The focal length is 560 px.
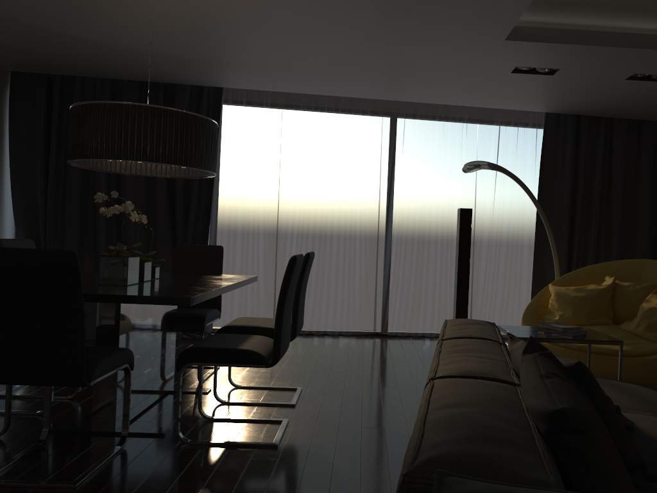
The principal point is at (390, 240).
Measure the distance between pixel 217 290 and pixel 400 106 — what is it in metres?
3.83

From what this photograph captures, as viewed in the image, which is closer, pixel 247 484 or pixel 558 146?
pixel 247 484

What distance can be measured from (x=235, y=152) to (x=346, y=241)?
59.8 inches

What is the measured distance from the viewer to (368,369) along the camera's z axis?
463 cm

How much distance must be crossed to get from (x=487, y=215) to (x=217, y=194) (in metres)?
2.98

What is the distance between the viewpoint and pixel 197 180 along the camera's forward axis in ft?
18.9

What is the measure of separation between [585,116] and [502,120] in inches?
35.6

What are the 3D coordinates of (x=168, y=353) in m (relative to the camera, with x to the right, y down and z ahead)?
(-1.44, 0.73, 3.66)

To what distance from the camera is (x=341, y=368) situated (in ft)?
15.2

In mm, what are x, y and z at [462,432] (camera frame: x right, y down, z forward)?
(142, 380, 1121)

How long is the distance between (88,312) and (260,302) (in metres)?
2.37

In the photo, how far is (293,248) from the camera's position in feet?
20.0

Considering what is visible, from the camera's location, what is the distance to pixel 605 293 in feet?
15.0

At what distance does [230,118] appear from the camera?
603 centimetres

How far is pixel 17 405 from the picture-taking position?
130 inches

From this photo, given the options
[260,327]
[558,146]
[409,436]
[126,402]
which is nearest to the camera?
[126,402]

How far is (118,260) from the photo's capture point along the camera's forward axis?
2.97 metres

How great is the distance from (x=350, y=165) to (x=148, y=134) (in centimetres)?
335

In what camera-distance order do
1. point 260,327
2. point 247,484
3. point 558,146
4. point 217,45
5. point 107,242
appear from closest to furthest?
point 247,484, point 260,327, point 217,45, point 107,242, point 558,146

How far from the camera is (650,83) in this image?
4814 mm

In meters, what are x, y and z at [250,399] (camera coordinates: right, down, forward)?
(-0.90, 1.02, 3.63)

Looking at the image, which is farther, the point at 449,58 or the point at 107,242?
the point at 107,242

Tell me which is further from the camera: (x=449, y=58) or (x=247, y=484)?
(x=449, y=58)
